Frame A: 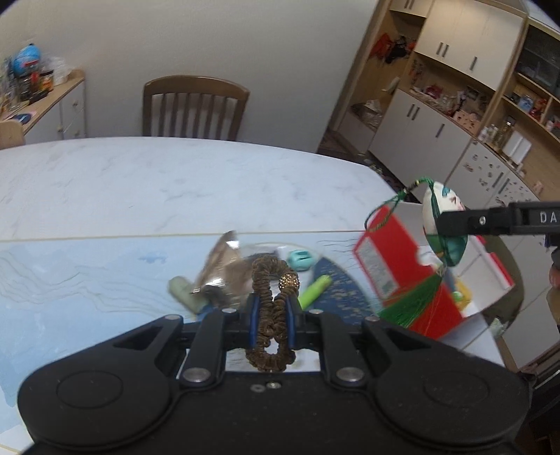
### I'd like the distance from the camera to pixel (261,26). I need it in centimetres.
85.6 cm

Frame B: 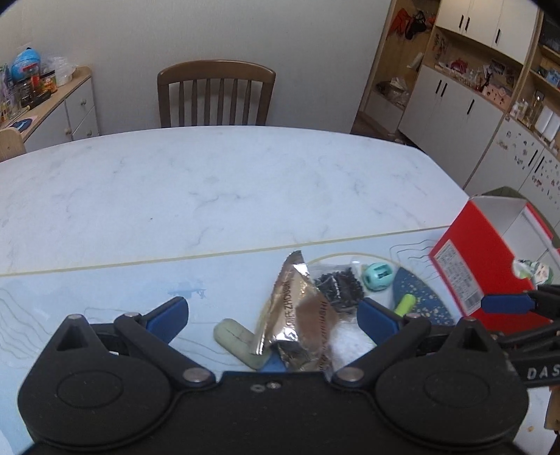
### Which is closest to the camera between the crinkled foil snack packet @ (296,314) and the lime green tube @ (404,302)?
The crinkled foil snack packet

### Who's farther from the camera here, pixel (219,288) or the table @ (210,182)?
The table @ (210,182)

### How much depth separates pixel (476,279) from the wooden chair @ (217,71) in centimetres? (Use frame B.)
56.4 cm

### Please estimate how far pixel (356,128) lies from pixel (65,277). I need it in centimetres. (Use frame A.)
307.0 cm

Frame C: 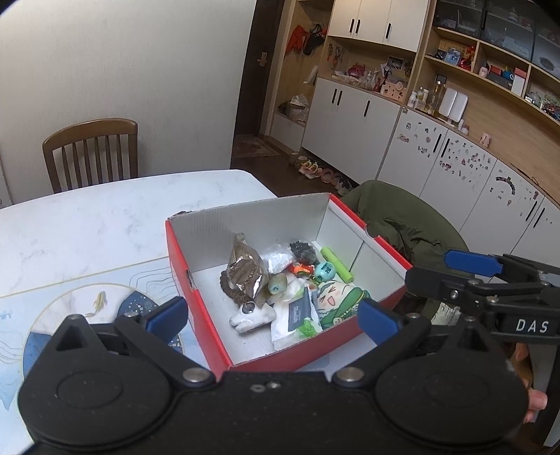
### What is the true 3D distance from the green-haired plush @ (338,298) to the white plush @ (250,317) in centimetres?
11.2 cm

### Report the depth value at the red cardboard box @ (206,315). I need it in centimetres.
21.6 cm

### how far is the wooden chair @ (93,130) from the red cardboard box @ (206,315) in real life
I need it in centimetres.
106.1 cm

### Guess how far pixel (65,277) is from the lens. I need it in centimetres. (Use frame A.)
24.3 cm

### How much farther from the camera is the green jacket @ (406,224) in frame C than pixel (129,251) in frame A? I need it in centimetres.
40.2 cm

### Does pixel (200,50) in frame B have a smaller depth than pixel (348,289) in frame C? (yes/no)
No

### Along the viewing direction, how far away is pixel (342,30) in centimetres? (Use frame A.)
94.8 cm

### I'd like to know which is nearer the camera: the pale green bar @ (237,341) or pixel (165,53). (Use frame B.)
The pale green bar @ (237,341)

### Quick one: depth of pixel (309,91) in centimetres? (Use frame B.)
108.2 cm

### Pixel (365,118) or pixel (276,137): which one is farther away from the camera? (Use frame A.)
Pixel (365,118)

